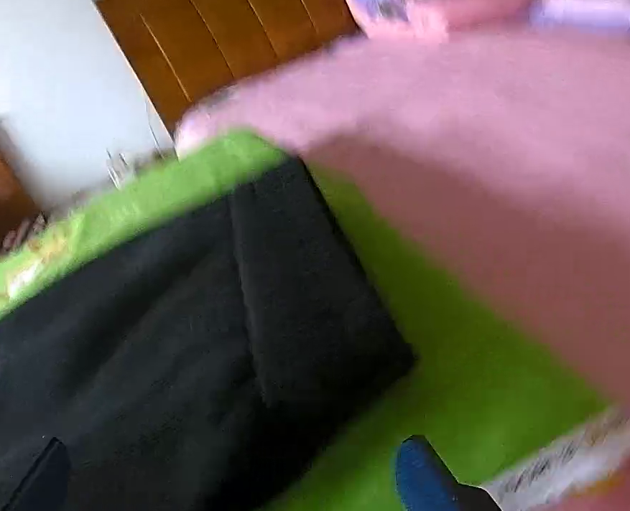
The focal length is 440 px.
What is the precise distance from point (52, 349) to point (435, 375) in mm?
216

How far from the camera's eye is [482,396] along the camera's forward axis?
0.483ft

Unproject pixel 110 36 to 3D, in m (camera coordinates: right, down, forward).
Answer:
(-0.709, -0.859, 1.388)

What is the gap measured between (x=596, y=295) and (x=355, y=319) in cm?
22.7

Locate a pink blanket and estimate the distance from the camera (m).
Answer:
[551,194], 0.396 m

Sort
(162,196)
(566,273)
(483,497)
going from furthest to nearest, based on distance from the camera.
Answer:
(162,196) > (566,273) > (483,497)

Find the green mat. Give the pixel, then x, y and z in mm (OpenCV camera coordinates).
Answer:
[479, 367], at (65, 40, 159)

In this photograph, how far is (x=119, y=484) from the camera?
0.138 meters

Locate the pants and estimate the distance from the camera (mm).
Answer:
(121, 367), 199 mm

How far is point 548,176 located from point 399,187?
0.566 ft

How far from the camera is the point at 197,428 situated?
5.93 inches

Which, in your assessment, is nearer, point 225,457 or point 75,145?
point 225,457

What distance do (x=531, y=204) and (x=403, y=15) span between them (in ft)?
3.422

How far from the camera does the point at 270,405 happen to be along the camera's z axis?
148mm

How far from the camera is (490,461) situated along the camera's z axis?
0.125 meters

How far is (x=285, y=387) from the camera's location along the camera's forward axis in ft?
0.495

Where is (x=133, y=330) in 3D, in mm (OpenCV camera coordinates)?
(-98, 39, 222)

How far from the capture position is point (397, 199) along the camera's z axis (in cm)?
47.7

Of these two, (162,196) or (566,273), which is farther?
(162,196)

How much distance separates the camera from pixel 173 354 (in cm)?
19.1
